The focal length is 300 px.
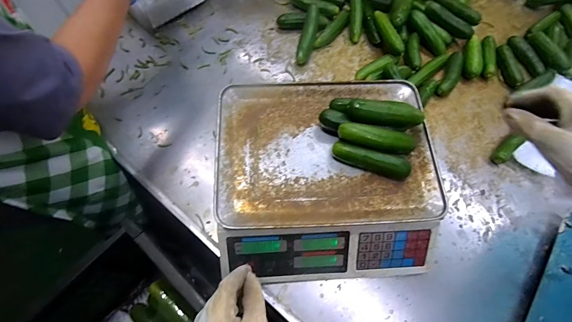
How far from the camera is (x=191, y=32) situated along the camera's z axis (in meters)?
0.723

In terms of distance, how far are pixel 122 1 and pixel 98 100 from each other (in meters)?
0.243

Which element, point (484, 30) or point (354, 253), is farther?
point (484, 30)

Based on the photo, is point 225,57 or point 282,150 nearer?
point 282,150

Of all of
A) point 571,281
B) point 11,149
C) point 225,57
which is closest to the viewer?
point 11,149

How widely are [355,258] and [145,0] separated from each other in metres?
0.701

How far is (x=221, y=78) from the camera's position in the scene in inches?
26.06

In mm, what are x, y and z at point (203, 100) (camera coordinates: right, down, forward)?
(-173, -128, 634)

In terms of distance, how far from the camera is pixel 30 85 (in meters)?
0.322

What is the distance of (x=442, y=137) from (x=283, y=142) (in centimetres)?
35.8

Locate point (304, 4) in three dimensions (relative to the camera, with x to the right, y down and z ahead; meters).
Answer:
(0.045, -0.387, 0.746)

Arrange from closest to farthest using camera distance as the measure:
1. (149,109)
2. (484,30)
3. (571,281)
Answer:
(571,281) < (149,109) < (484,30)

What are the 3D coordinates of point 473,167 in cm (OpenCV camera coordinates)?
(37.2, 1.4, 59.7)

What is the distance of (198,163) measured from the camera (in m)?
0.570

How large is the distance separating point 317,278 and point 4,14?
1.790 feet

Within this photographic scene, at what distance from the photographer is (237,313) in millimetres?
335

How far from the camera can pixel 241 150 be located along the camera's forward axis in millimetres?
465

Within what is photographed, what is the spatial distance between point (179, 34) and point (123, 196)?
39.4 cm

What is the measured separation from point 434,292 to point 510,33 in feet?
2.254

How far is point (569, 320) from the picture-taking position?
403mm

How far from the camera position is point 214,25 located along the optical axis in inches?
28.81

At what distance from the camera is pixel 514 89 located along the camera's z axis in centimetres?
67.8

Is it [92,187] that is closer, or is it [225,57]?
[92,187]
